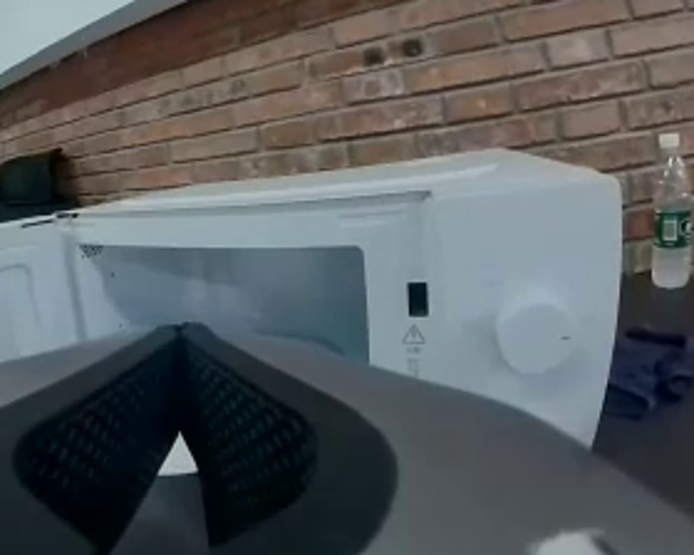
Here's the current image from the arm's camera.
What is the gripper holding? The gripper doesn't appear to be holding anything.
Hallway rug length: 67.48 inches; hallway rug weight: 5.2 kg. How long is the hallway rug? The hallway rug is 67.48 inches long.
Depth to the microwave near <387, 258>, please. 250 millimetres
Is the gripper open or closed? The gripper's fingers look closed, with their tips meeting.
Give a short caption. Gripper facing an open white microwave
